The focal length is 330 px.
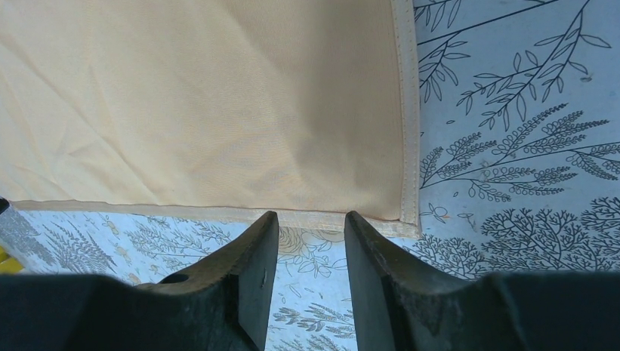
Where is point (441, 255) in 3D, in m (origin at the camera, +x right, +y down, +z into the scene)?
(0.068, 0.041, 0.167)

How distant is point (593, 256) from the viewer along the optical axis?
134 mm

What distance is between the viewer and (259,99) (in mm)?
165

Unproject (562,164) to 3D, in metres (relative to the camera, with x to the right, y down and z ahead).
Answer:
(0.096, -0.004, 0.122)

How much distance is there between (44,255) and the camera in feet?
1.49

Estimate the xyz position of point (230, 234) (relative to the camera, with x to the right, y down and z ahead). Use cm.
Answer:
(-5.7, 4.3, 23.6)

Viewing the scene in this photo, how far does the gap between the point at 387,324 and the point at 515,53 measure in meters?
0.10

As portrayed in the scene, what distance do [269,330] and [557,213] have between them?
0.24 meters

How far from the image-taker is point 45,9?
198mm

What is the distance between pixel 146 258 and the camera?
318 millimetres

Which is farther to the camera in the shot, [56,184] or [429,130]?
[56,184]

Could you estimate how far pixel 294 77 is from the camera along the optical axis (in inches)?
5.95

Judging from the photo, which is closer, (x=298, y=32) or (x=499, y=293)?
(x=499, y=293)

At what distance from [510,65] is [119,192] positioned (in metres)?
0.28

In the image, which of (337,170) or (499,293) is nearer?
(499,293)

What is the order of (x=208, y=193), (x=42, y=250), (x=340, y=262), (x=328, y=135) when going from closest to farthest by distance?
1. (x=328, y=135)
2. (x=340, y=262)
3. (x=208, y=193)
4. (x=42, y=250)

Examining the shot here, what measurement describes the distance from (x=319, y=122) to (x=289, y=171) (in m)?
0.04

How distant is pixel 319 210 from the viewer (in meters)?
0.19

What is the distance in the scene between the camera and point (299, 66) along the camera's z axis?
0.15 meters

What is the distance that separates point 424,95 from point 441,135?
0.02m

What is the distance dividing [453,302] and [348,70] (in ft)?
0.38

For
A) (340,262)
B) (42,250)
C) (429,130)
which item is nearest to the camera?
(429,130)

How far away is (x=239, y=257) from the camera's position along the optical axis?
0.298 ft
